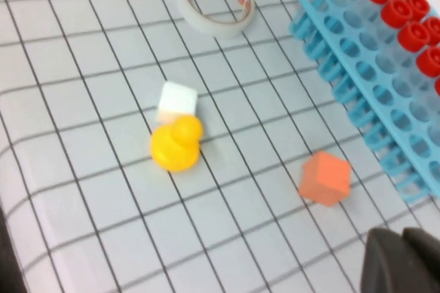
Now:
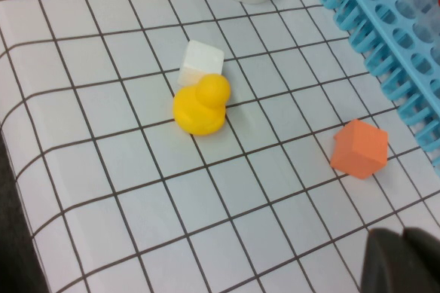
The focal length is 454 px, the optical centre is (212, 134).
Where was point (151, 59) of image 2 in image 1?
[130, 98]
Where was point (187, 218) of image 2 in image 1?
[164, 252]
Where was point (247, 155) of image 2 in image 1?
[221, 188]
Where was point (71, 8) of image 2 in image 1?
[53, 54]
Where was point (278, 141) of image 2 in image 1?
[250, 173]
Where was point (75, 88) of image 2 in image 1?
[59, 131]
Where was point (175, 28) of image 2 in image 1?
[152, 67]
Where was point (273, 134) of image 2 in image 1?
[245, 166]
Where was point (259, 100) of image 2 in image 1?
[232, 133]
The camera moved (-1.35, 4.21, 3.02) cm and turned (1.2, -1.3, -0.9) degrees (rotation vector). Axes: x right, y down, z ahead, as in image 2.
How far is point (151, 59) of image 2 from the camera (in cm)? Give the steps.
Same point in image 1: (130, 98)
Lens distortion: small
Corrected for the turn = (130, 98) rotated by (-1.2, 1.3, 0.9) degrees = (141, 106)
Disparity in y = 106 - 59 = 47 px
Pixels from centre = 106 - 134 = -28 px
Depth = (focal length · move down - pixels from centre · move ahead) / disparity = (454 · 4.21 - (-28) · 3.02) / 47 = (1911.34 - (-84.56)) / 47 = 1995.9 / 47 = 42.5 cm
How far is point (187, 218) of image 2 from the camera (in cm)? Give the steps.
Same point in image 1: (164, 252)
Lens distortion: small
Corrected for the turn = (164, 252) rotated by (-1.2, 1.3, 0.9) degrees = (172, 261)
Disparity in y = 261 - 218 = 43 px
Pixels from centre = 261 - 134 = 127 px
Depth = (focal length · move down - pixels from centre · move ahead) / disparity = (454 · 4.21 - 127 · 3.02) / 43 = (1911.34 - 383.54) / 43 = 1527.8 / 43 = 35.5 cm
